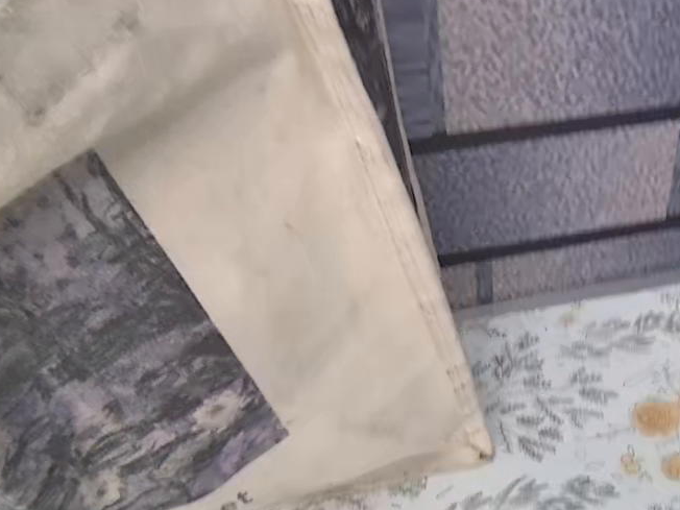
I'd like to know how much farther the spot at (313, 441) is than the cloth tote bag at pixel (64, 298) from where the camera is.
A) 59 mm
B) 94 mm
B) 94 mm
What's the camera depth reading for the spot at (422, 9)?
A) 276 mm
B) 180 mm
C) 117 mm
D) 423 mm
D) 423 mm
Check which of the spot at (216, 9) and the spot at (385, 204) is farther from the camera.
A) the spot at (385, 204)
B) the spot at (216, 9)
A) the spot at (385, 204)
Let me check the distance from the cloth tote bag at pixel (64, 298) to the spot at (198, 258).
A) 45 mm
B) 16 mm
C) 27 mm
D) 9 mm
A) 45 mm
